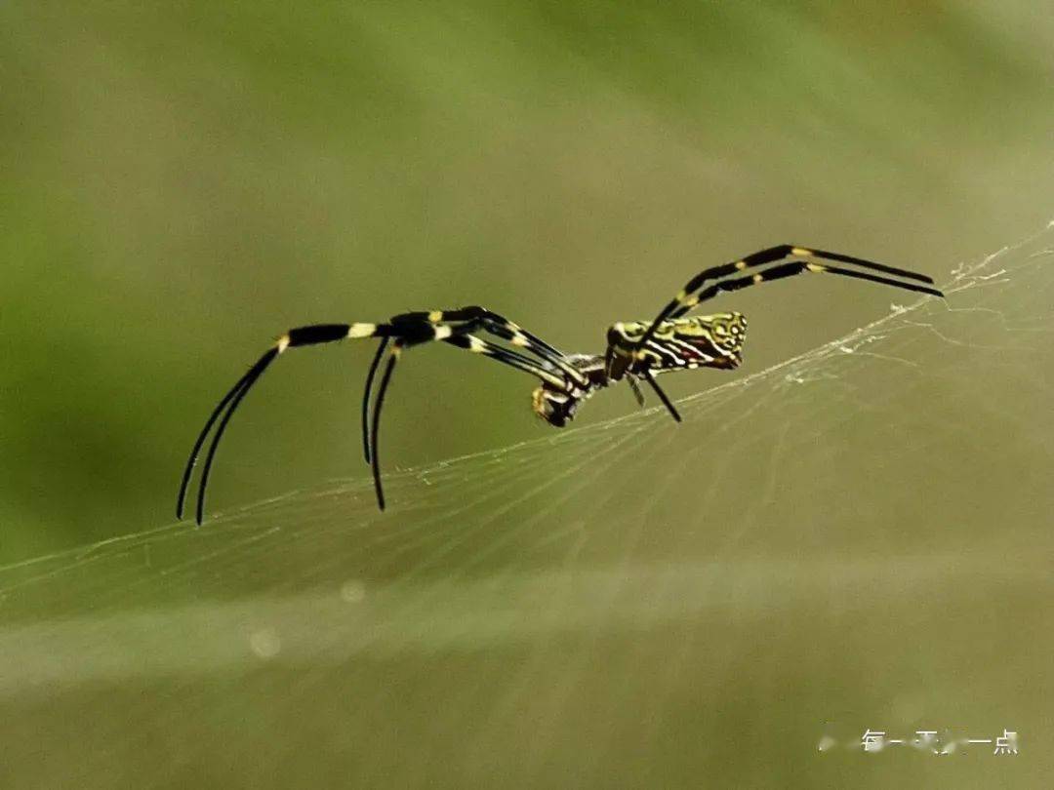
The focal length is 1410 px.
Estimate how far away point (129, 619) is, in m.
0.14
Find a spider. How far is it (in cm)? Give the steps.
Pixel: (555, 366)
Opposite edges: (202, 429), (924, 276)
Apparent span = √((924 - 202)² + (429 - 276)²) = 738 px
Actual span ≈ 6.8 cm
Distance from the camera = focal length × actual span / apparent span = 1410 × 6.8 / 738 = 13.0 cm
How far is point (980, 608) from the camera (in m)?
0.17
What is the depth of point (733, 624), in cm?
16.8
